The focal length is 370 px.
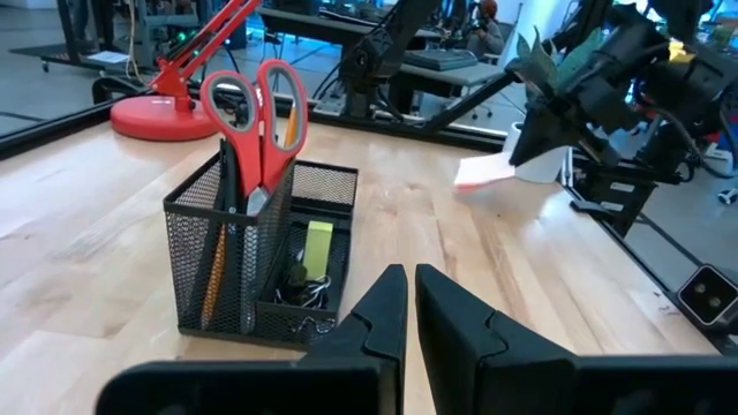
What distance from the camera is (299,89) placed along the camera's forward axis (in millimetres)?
272

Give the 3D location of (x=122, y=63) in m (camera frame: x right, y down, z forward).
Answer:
(-2.304, -1.367, 3.414)

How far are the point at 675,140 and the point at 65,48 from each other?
15.964 feet

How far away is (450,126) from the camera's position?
2.367 ft

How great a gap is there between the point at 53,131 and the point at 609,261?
689mm

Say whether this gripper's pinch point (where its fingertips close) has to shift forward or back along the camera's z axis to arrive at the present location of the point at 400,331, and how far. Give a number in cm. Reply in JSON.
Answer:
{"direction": "back", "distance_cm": 4.2}

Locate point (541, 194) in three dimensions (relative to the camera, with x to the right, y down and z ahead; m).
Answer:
(0.253, -0.027, 0.557)

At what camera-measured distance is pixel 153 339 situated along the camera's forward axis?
0.784 feet

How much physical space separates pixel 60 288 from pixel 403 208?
324 mm

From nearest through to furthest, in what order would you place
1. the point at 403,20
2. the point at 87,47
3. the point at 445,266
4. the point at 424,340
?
the point at 424,340 → the point at 445,266 → the point at 403,20 → the point at 87,47

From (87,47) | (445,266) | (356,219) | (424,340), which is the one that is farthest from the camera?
(87,47)

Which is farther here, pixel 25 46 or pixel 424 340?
pixel 25 46

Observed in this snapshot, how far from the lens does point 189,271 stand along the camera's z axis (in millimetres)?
225

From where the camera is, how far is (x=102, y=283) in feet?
0.899

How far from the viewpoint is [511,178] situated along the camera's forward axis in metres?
0.596

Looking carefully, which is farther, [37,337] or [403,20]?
[403,20]

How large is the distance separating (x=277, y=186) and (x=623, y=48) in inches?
15.96

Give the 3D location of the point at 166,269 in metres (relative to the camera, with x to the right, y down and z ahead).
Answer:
(-0.164, 0.046, 0.297)

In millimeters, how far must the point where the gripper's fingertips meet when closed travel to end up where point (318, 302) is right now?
180

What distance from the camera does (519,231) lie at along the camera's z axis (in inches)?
17.43

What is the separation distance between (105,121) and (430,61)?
2.671 feet

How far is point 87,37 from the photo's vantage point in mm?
3460

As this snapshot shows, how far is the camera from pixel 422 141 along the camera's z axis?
69.1 cm

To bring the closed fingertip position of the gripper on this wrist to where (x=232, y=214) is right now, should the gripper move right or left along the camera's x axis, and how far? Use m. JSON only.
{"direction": "left", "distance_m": 0.088}

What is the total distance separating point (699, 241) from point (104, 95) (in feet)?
9.745

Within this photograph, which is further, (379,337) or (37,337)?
(37,337)

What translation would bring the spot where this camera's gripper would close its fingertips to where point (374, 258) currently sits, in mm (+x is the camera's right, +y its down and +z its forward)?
(-8, 25, 243)
